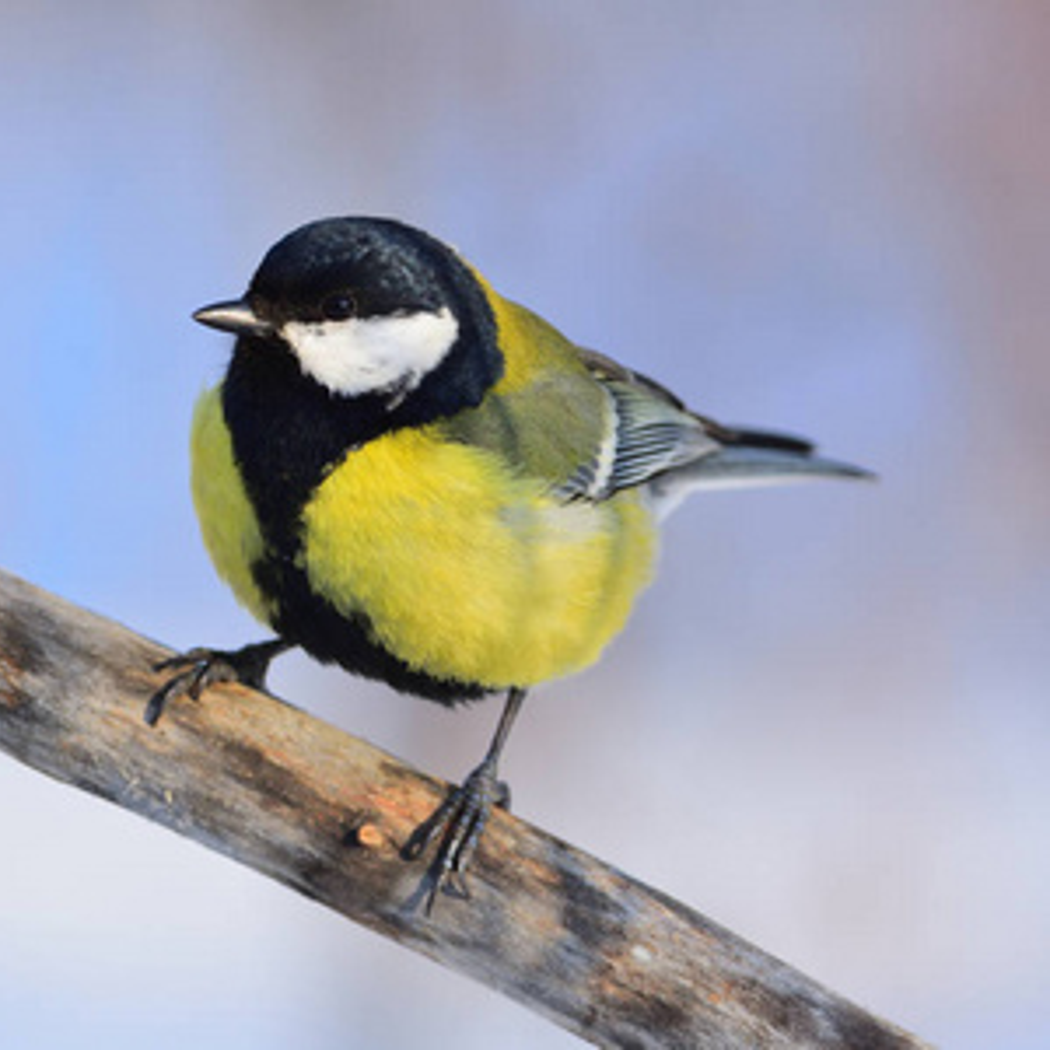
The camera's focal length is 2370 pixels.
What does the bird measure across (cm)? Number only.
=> 7.0
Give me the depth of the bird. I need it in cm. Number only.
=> 31.4
